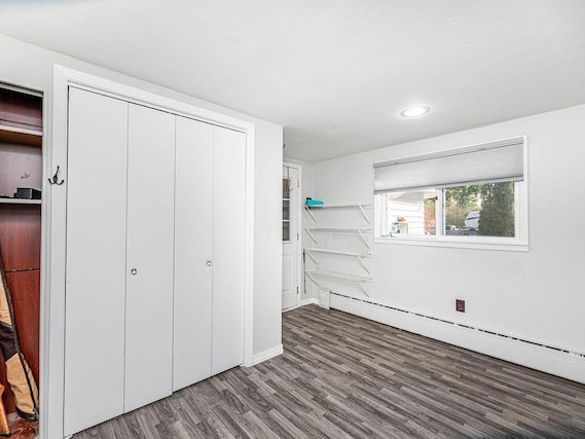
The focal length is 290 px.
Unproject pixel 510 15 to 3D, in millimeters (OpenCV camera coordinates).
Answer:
(999, -938, 1367)

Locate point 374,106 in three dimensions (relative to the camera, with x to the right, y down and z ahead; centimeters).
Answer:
(68, -95, 243)

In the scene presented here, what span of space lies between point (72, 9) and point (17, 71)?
1.88 feet

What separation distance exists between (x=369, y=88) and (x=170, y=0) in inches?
55.3

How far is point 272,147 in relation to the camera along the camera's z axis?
281 cm

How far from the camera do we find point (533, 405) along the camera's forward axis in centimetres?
215

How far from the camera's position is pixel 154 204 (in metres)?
2.02

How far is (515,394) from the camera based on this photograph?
2288 mm

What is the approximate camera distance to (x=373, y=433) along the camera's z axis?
5.99 feet

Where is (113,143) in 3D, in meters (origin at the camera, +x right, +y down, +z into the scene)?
(-1.18, -0.50, 1.82)

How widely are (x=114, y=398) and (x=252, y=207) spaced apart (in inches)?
67.6

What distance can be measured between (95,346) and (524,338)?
3.53m

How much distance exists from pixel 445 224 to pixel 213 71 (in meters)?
2.91

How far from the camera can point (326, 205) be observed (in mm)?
4328

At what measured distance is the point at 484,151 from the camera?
299 centimetres

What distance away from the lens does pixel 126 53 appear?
1.63 m

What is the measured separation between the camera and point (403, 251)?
3.59 metres

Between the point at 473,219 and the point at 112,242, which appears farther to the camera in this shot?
the point at 473,219

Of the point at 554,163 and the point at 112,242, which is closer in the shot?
the point at 112,242

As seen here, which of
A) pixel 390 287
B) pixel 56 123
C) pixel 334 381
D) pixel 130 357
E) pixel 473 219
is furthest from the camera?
pixel 390 287

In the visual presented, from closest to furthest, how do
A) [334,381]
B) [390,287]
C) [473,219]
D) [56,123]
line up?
1. [56,123]
2. [334,381]
3. [473,219]
4. [390,287]

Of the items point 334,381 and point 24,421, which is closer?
point 24,421

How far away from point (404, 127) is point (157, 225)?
8.32ft
